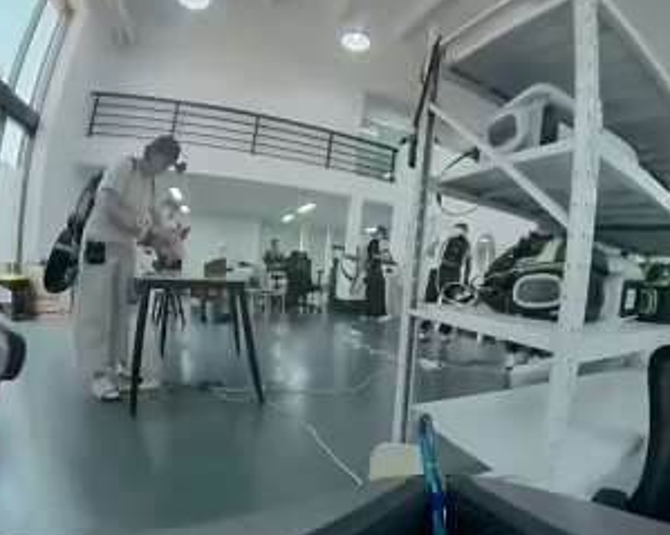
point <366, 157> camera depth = 21.5 ft
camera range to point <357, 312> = 17.5 ft
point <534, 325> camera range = 2.3 ft
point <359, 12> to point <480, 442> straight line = 22.6 ft
